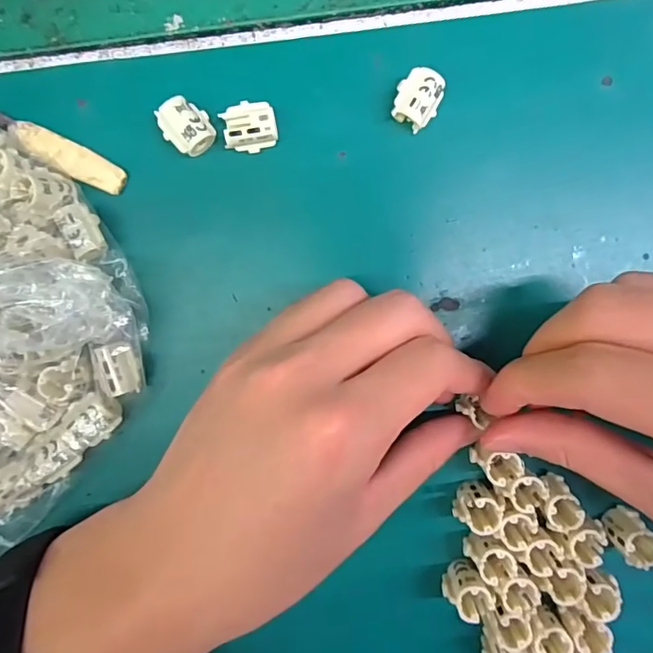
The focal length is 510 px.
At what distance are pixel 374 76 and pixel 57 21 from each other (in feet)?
0.46

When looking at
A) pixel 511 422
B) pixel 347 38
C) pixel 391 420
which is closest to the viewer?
pixel 391 420

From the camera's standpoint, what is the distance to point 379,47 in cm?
21.4

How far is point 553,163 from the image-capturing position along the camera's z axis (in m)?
0.22

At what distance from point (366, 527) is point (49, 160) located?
196mm

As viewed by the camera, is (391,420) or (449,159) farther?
(449,159)

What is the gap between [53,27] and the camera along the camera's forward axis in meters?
0.22

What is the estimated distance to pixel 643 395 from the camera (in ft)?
0.47

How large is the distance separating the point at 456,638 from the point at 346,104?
23.6 cm

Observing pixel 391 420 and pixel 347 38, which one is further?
pixel 347 38

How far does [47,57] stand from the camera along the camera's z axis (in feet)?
0.71

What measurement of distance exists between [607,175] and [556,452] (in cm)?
12.1

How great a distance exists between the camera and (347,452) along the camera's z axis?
15.5 cm

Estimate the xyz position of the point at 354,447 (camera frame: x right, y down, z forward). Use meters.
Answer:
(0.009, 0.035, 0.157)

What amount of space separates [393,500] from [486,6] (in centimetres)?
21.0

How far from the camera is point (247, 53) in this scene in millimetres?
216

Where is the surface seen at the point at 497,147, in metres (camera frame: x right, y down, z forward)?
(0.074, -0.078, 0.216)

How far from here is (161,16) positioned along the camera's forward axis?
21.4 centimetres

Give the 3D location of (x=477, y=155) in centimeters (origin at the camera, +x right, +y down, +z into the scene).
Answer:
(6.6, -7.5, 21.7)

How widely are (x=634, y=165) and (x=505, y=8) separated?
88 millimetres

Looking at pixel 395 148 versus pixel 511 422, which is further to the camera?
pixel 395 148

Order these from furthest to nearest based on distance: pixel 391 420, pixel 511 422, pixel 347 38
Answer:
pixel 347 38, pixel 511 422, pixel 391 420

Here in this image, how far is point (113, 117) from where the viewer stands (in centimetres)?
21.6
